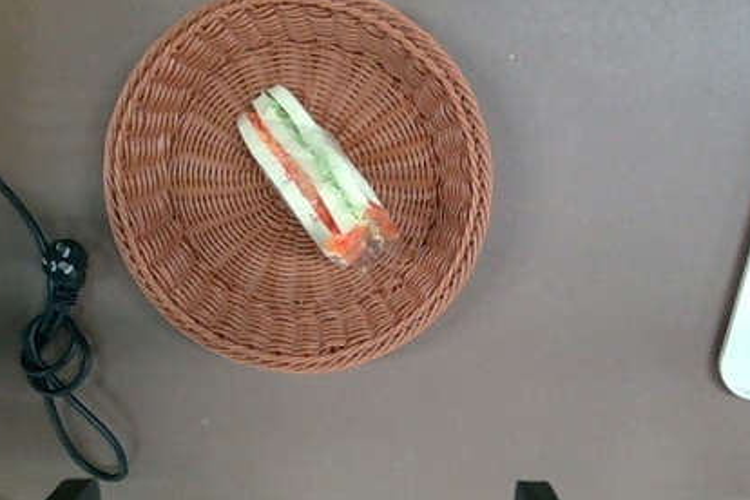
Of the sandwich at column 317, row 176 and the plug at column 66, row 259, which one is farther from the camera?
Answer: the plug
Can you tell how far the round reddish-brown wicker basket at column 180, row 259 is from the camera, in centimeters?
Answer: roughly 57.3 cm
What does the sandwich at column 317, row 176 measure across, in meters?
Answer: roughly 0.052 m
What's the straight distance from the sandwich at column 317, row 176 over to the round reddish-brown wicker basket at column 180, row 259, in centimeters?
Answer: roughly 16.0 cm
